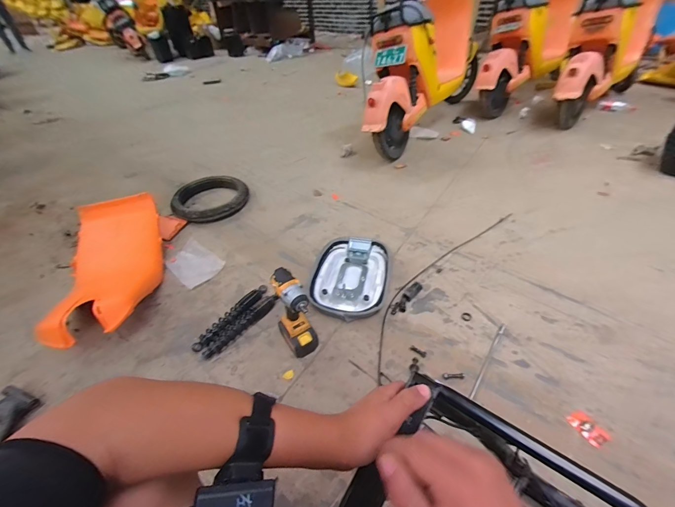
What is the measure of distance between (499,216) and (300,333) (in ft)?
3.384

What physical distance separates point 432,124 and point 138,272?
199.8cm

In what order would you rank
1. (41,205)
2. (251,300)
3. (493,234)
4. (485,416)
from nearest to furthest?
(485,416) < (251,300) < (493,234) < (41,205)

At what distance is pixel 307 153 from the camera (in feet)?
6.610

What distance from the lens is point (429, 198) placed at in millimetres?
1466

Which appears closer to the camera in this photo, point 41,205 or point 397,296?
point 397,296

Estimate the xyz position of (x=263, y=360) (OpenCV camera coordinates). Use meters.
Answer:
(-0.215, 0.313, 0.899)

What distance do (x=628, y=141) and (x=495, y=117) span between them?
30.23 inches

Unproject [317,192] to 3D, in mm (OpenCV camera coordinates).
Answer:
(-104, -310, 1563)

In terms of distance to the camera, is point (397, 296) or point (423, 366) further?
point (397, 296)

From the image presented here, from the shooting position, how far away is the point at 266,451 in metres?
0.302

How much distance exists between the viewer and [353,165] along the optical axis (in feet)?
5.883

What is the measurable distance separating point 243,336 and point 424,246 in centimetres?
75.1

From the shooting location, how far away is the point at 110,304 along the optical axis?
2.809 ft

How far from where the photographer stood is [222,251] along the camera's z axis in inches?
49.04

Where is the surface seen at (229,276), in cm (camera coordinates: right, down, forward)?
(-40.0, 8.5, 113.6)

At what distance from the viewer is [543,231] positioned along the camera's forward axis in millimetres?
1269

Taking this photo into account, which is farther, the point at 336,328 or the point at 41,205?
the point at 41,205

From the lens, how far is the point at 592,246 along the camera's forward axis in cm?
116.7

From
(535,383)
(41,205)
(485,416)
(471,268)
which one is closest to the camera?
(485,416)

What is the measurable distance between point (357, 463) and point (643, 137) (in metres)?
2.520

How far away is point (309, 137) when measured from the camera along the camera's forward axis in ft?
7.328

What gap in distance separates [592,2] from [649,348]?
198.0 centimetres
